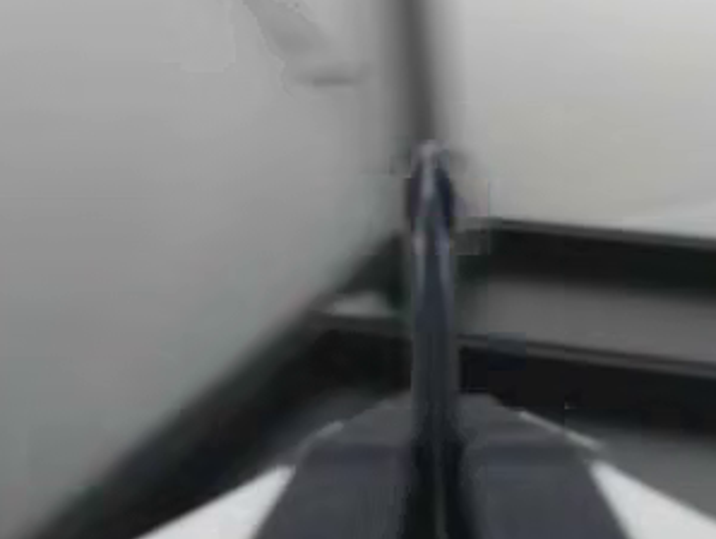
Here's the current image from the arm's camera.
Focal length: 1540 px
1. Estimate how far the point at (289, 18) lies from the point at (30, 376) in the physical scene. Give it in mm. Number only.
255
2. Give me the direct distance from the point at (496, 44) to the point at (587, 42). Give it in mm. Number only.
54
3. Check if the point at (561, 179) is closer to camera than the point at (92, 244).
No.
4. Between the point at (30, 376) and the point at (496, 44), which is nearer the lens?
point at (30, 376)
